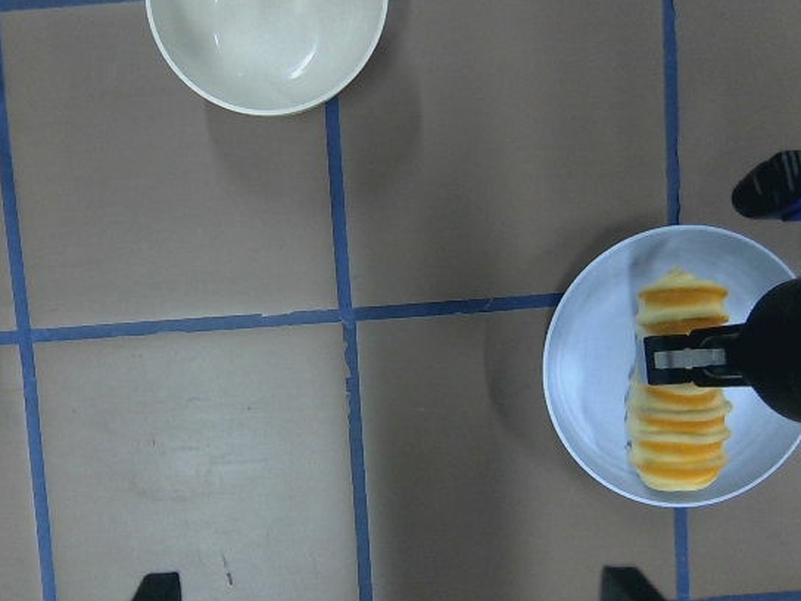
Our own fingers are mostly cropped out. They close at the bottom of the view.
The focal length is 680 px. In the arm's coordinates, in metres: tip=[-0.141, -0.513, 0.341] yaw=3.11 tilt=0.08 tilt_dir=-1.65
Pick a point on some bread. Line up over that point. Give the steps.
Bread: at (678, 430)
Where the gripper would land: (353, 400)
Error right in the picture ≈ 0.224 m
Error up in the picture ≈ -0.022 m
Picture right, in the arm's axes = (cos(yaw), sin(yaw)) = (cos(3.11), sin(3.11)) = (-1.000, 0.032)
Picture up, in the arm's axes = (-sin(yaw), cos(yaw)) = (-0.032, -1.000)
Move = error right × picture right + error up × picture up = 0.224 × (-1.000, 0.032) + (-0.022) × (-0.032, -1.000) = (-0.223, 0.029) m
New position = tip + move = (-0.141, -0.513) + (-0.223, 0.029) = (-0.364, -0.484) m
Length of the move = √((-0.223)² + 0.029²) = 0.225 m
Lined up before moving (within 0.02 m)? 0.225 ≥ 0.02, so no
